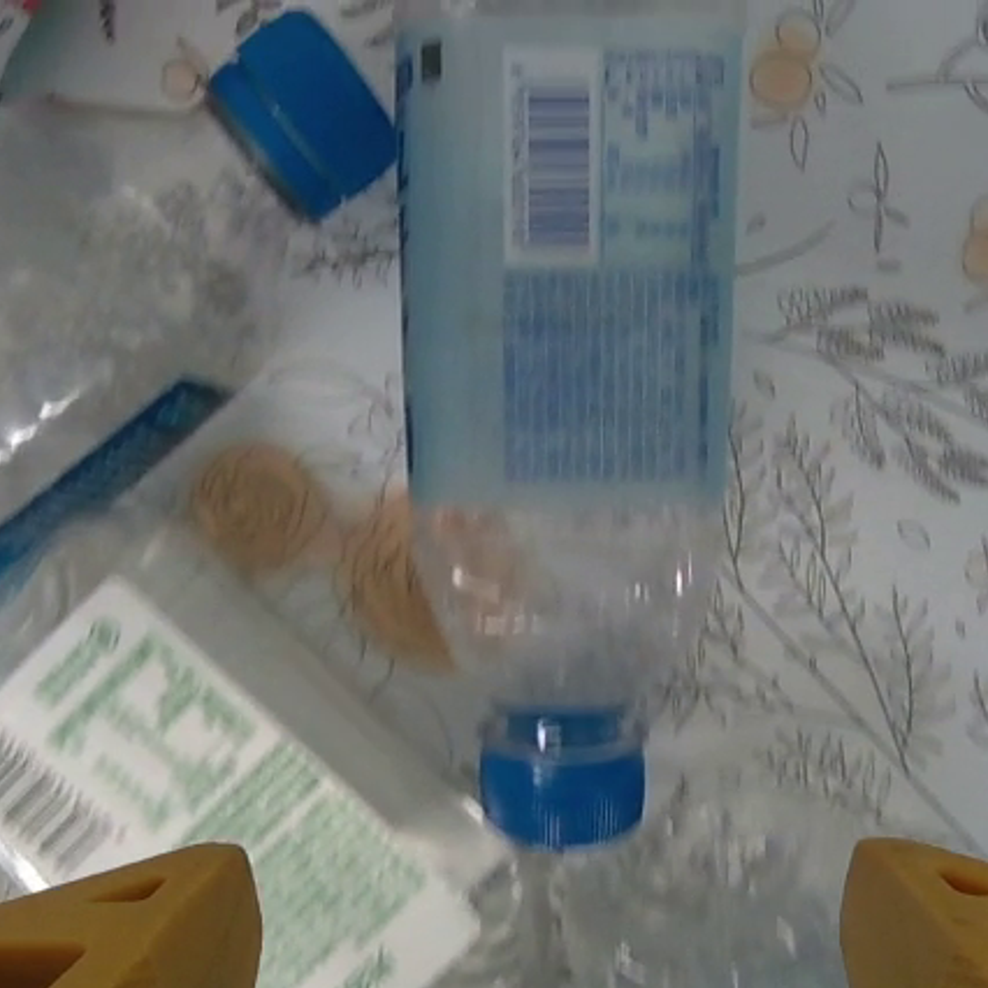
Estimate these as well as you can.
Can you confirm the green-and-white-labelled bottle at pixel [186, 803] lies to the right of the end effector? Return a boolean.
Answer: False
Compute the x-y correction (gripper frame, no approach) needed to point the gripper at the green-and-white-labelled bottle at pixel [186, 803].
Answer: Shift 6.5 centimeters to the left and 4.1 centimeters down.
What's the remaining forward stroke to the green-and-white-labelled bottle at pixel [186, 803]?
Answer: 5.8 centimeters more.
